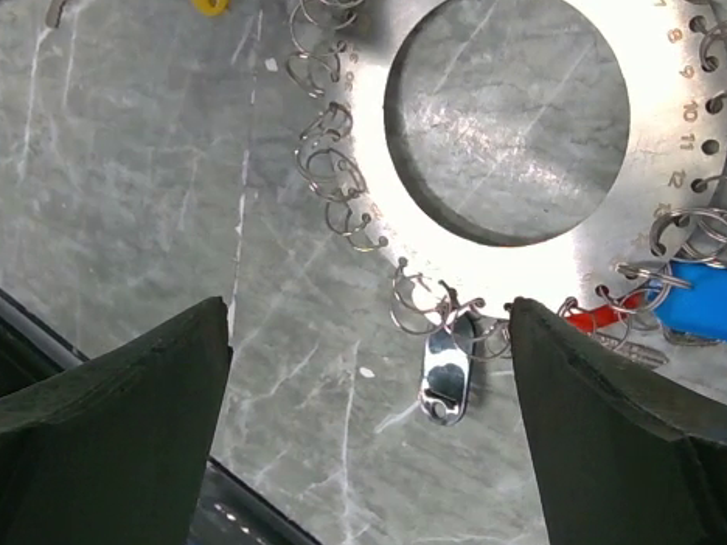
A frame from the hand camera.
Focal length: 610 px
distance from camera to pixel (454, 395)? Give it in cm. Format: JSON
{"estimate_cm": 26}
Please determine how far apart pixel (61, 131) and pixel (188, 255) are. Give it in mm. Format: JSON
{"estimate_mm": 116}
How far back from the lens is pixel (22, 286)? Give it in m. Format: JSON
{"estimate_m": 0.47}
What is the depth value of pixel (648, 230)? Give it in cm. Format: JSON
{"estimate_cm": 19}
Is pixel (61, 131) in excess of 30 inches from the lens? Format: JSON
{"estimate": false}
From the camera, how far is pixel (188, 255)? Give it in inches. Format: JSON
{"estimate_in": 13}
